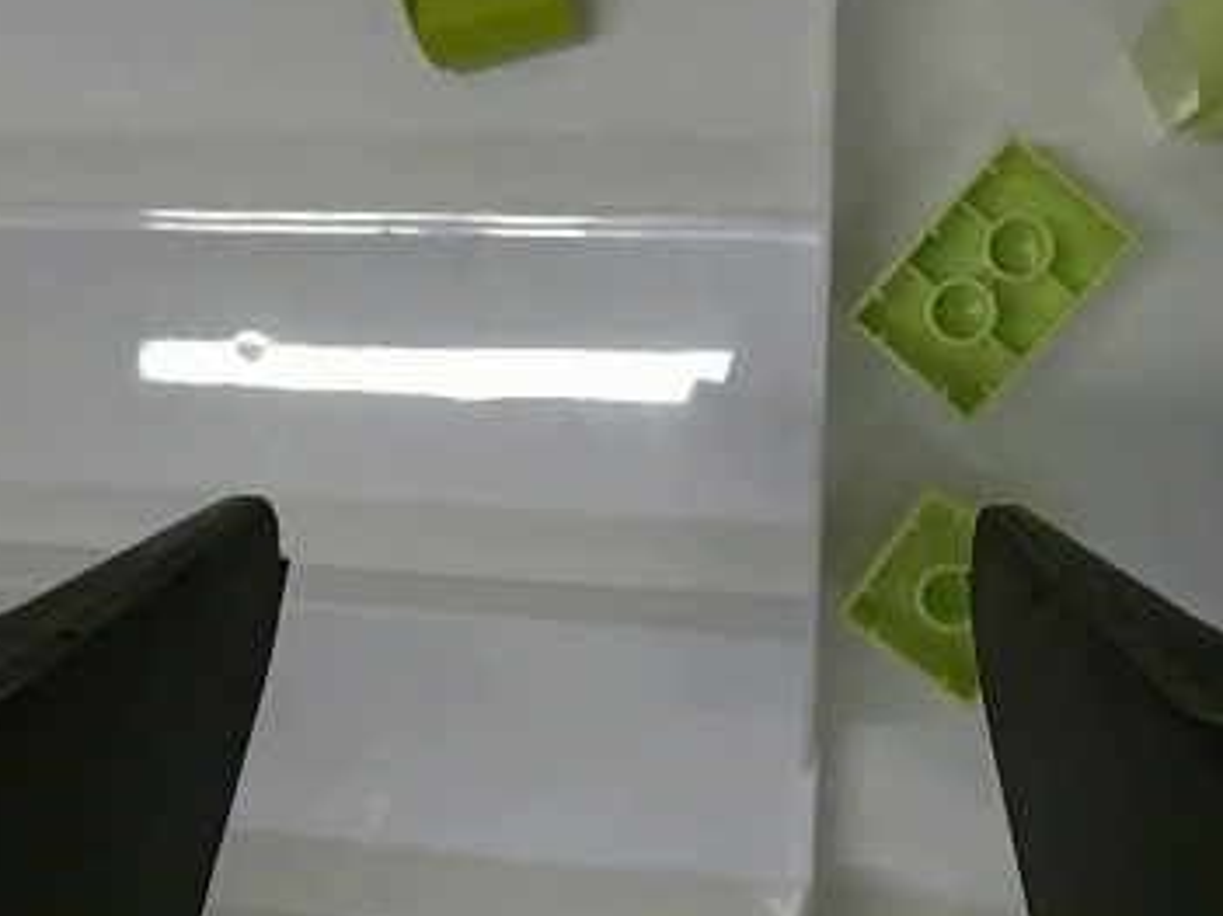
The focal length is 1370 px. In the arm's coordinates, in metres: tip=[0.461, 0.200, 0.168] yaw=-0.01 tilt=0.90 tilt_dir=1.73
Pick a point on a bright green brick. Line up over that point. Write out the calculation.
Bright green brick: pixel (1026, 245)
Spot straight below the gripper: (787, 458)
Error right in the image ≈ 0.049 m
Error up in the image ≈ 0.042 m
Image right, in the arm's axes = (cos(yaw), sin(yaw)) = (cos(-0.01), sin(-0.01)) = (1.000, -0.010)
Image up, in the arm's axes = (-sin(yaw), cos(yaw)) = (0.010, 1.000)
Move = error right × image right + error up × image up = 0.049 × (1.000, -0.010) + 0.042 × (0.010, 1.000) = (0.049, 0.042) m
New position = tip + move = (0.461, 0.200) + (0.049, 0.042) = (0.510, 0.242) m
Length of the move = √(0.049² + 0.042²) = 0.065 m
Already lined up (within 0.02 m)? 0.065 ≥ 0.02, so no
